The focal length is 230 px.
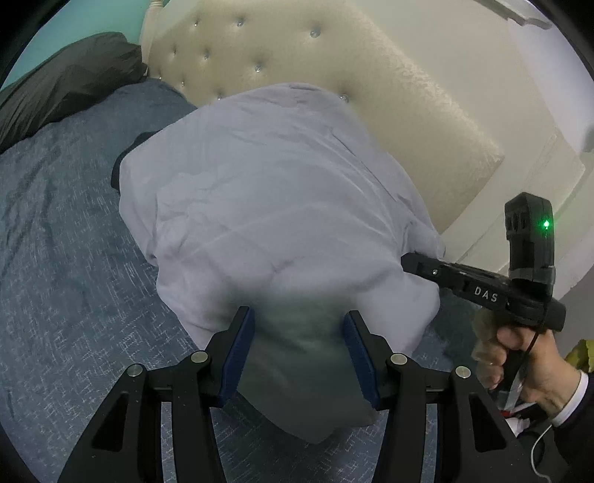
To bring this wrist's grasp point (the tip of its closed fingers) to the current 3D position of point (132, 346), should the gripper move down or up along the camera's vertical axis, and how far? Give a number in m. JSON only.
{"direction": "down", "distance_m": 0.048}

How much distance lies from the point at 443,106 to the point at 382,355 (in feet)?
1.059

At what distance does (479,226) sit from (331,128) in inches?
11.48

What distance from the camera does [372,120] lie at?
28.3 centimetres

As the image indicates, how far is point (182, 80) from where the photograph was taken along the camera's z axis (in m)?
0.446

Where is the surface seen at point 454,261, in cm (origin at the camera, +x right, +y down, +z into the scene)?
(27.4, 1.7, 33.6)

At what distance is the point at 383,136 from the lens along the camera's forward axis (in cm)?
28.8

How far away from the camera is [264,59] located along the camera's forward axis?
307mm

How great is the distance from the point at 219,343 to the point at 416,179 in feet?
1.069

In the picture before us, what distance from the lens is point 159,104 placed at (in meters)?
0.418

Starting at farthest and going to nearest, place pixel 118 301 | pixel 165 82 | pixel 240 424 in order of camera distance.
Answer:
pixel 165 82
pixel 118 301
pixel 240 424

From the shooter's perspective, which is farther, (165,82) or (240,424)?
(165,82)

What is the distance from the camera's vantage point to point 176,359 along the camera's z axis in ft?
0.513

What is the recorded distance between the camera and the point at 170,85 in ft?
1.572

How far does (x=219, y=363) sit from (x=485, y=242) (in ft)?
1.306

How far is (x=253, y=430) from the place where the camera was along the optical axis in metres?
0.138

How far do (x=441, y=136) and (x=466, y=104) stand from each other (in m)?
0.071

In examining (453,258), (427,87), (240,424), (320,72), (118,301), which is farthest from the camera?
(453,258)

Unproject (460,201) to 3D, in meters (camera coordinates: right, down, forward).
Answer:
(0.244, -0.077, 0.275)

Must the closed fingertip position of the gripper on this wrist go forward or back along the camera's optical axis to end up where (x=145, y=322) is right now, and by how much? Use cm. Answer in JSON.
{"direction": "forward", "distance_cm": 3.6}

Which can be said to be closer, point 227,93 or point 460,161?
point 460,161

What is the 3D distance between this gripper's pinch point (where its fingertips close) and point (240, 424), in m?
0.112

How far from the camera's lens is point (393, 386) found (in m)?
0.062

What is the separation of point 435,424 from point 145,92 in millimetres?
939

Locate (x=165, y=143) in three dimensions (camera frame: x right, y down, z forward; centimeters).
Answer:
(-13.8, -11.1, 18.6)

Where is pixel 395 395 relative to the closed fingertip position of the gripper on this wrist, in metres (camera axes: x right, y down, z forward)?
(0.031, 0.011, -0.073)

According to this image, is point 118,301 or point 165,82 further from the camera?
point 165,82
